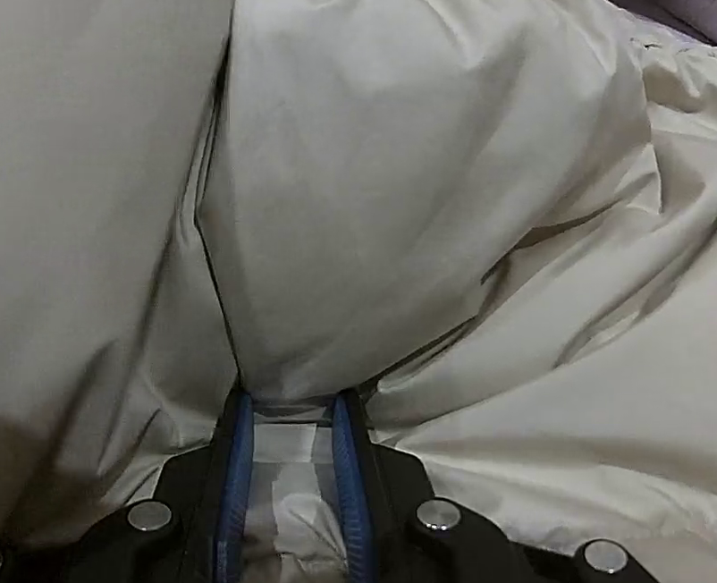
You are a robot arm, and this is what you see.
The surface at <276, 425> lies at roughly 0.114 m from the camera.
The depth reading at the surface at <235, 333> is 0.099 m.
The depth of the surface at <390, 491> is 0.087 m.
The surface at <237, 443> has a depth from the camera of 0.093 m.
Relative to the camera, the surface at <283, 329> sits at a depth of 0.100 m.
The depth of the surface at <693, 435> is 0.099 m.
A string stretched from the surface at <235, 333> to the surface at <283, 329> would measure 0.009 m.
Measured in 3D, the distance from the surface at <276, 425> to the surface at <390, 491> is 0.036 m.
